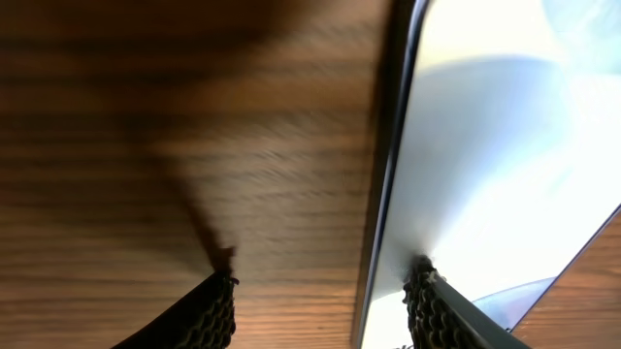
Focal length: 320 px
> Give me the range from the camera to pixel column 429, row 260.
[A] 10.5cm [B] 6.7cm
A
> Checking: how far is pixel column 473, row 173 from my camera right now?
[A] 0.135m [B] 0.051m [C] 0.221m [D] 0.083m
D
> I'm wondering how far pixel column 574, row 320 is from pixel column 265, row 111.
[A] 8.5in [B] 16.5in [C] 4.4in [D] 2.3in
A
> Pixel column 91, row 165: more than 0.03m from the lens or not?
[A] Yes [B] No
A
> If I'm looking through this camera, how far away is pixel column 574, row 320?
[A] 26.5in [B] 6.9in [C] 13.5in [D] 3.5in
B
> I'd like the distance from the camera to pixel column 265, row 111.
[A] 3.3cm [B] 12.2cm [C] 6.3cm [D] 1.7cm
C
